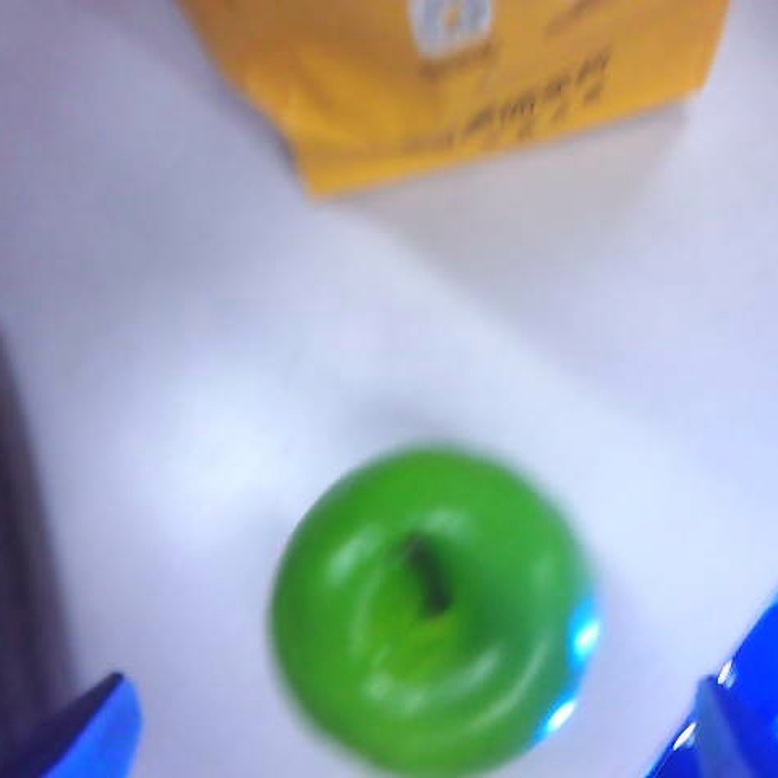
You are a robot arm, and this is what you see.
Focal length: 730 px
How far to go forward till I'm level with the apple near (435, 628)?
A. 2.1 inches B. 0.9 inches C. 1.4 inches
A
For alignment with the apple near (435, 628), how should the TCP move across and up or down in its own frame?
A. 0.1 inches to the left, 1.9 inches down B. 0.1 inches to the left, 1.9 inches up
A
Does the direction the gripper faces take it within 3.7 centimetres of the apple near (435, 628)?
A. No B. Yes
A
